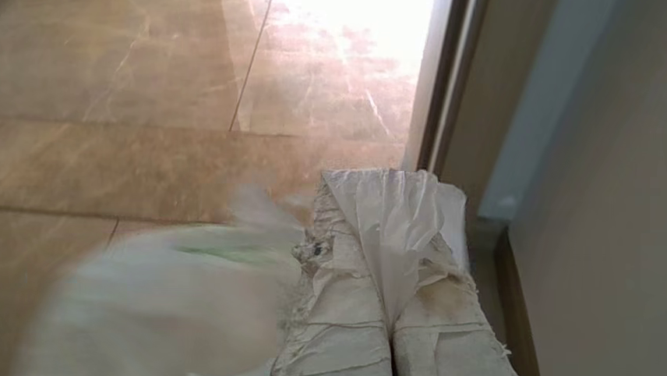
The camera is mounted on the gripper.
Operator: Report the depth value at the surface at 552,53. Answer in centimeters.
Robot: 62.3
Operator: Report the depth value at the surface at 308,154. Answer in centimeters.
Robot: 106.0
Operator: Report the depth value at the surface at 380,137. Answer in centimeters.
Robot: 110.0
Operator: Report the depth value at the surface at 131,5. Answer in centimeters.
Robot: 144.0
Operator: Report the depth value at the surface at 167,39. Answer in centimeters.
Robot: 133.0
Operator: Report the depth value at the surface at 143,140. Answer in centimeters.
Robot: 107.2
